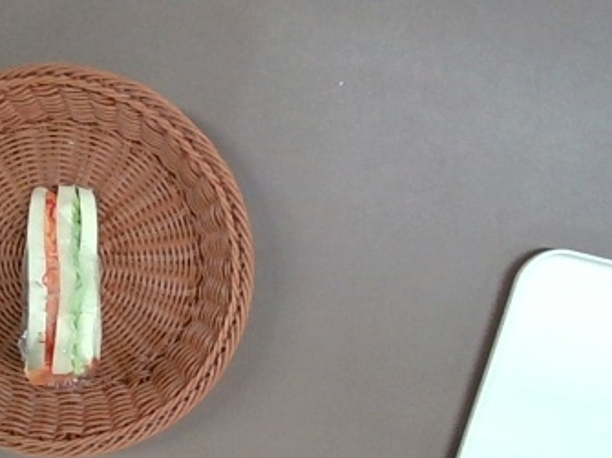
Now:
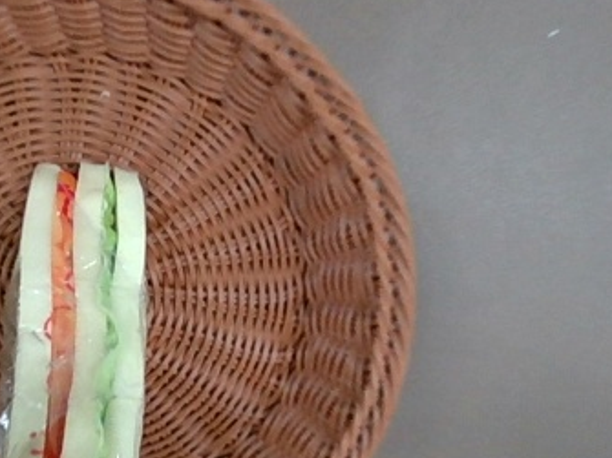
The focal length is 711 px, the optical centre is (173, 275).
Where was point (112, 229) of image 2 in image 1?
[78, 223]
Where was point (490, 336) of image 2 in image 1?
[321, 272]
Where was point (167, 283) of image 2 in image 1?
[115, 252]
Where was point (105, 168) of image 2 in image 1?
[72, 188]
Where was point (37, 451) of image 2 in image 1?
[42, 341]
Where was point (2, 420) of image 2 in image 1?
[24, 335]
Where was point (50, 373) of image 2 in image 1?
[46, 302]
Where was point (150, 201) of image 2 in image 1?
[101, 204]
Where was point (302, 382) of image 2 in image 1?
[202, 306]
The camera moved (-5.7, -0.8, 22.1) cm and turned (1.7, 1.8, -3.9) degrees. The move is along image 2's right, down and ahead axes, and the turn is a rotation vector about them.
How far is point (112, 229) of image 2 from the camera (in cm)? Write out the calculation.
Same point in image 1: (78, 223)
Lens distortion: small
Without the rotation = (78, 223) rotated by (-1.7, -1.8, 3.9) degrees = (58, 237)
Disparity in x = 58 - 112 = -54 px
Pixels from centre = 58 - 173 = -115 px
Depth = (focal length * move right - pixels from centre * move ahead) / disparity = (711 * (-5.7) - (-115) * 22.1) / (-54) = (-4052.7 - (-2541.5)) / (-54) = -1511.2 / (-54) = 28.0 cm
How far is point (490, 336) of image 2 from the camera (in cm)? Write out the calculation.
Same point in image 1: (321, 272)
Lens distortion: small
Without the rotation = (321, 272) rotated by (-1.7, -1.8, 3.9) degrees = (297, 302)
Disparity in x = 297 - 490 = -193 px
Pixels from centre = 297 - 173 = 124 px
Depth = (focal length * move right - pixels from centre * move ahead) / disparity = (711 * (-5.7) - 124 * 22.1) / (-193) = (-4052.7 - 2740.4) / (-193) = -6793.1 / (-193) = 35.2 cm
